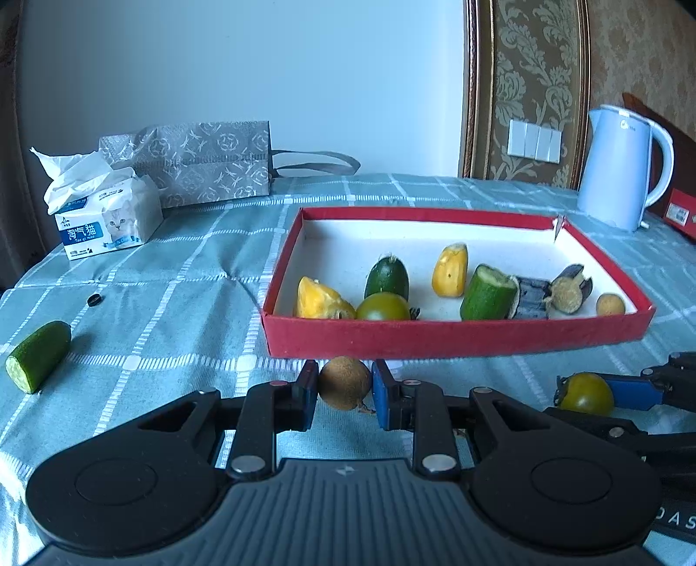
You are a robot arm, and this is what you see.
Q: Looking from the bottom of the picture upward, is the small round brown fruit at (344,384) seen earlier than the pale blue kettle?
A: yes
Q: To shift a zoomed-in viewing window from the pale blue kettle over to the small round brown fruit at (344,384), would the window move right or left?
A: left
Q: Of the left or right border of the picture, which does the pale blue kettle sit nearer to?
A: right
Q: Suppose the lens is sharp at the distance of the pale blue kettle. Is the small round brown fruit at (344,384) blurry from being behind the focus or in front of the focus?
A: in front of the focus
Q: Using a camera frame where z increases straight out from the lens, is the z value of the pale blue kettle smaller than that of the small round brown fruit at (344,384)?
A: no
